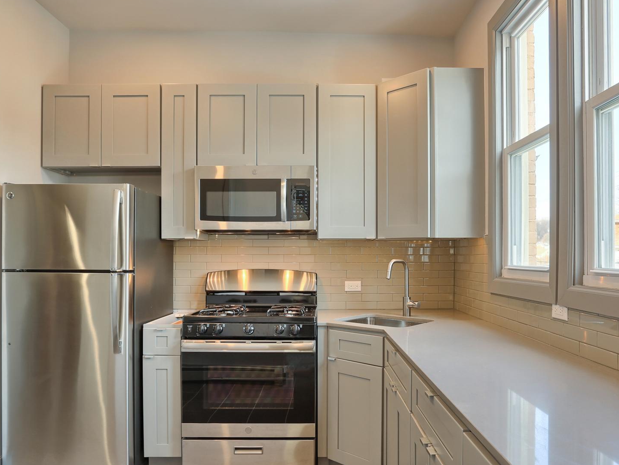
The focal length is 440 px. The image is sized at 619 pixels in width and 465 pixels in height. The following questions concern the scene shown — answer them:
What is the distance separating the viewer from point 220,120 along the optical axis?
2955 millimetres

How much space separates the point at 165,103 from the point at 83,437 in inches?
82.5

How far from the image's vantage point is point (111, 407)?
2.52 meters

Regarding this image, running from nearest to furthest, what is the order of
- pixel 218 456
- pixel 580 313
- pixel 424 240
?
1. pixel 580 313
2. pixel 218 456
3. pixel 424 240

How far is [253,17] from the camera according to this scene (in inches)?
121

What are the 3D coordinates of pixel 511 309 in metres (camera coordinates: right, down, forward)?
(1.04, 0.40, 2.17)

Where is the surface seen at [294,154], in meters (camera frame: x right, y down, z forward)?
(-0.09, -0.51, 2.91)

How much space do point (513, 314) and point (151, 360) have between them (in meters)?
2.07

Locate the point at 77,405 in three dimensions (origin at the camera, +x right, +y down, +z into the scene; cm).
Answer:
(-132, 99, 252)

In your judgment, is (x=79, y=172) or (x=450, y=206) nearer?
(x=450, y=206)

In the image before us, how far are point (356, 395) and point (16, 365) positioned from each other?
6.40 feet

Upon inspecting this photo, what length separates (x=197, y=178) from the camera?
114 inches

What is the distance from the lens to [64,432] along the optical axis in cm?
252

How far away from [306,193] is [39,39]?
79.5 inches

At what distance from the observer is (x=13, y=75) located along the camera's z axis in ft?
9.03

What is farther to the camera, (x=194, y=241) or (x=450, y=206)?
(x=194, y=241)

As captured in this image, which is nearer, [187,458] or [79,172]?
[187,458]

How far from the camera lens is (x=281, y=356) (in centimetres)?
255

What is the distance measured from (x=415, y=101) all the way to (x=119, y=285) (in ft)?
6.78

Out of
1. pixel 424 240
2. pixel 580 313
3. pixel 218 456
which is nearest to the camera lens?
pixel 580 313

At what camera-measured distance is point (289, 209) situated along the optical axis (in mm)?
2847

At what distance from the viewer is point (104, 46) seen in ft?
11.0

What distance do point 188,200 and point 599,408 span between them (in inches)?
99.7
